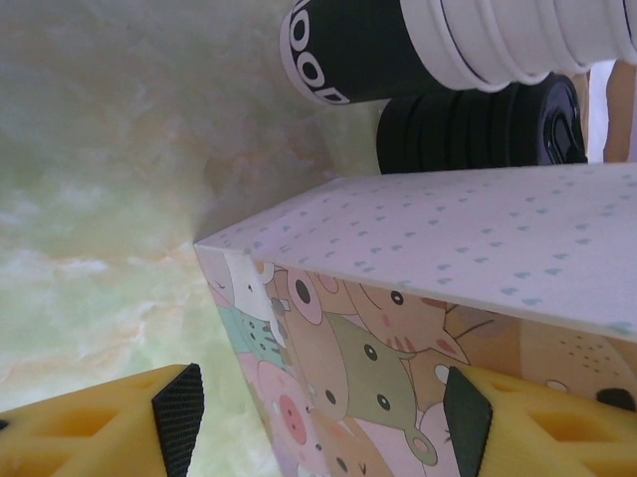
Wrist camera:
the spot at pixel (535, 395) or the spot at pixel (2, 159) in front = the spot at pixel (535, 395)
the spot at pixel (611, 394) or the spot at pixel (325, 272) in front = the spot at pixel (611, 394)
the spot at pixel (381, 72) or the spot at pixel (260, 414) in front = the spot at pixel (381, 72)
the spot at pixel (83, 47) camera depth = 16.3 centimeters
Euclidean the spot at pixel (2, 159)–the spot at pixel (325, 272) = 13.2 centimeters
